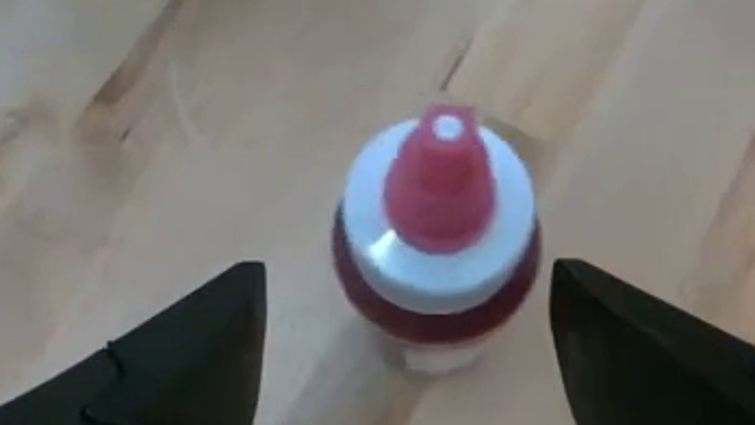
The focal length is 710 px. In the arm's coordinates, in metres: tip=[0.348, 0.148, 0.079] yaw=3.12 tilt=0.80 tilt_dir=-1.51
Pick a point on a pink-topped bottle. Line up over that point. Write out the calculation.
Pink-topped bottle: at (439, 237)
Going straight down, the gripper lands at: (415, 296)
Offset right in the image ~ 0.003 m
Offset up in the image ~ 0.005 m
Image right, in the arm's axes = (cos(yaw), sin(yaw)) = (cos(3.12), sin(3.12)) = (-1.000, 0.022)
Image up, in the arm's axes = (-sin(yaw), cos(yaw)) = (-0.022, -1.000)
Move = offset right * image right + offset up * image up = 0.003 * (-1.000, 0.022) + 0.005 * (-0.022, -1.000) = (-0.003, -0.005) m
New position = tip + move = (0.348, 0.148) + (-0.003, -0.005) = (0.345, 0.143) m
Length of the move = sqrt((-0.003)**2 + (-0.005)**2) = 0.006 m
Already lined up (within 0.02 m)? 0.006 < 0.02, so yes
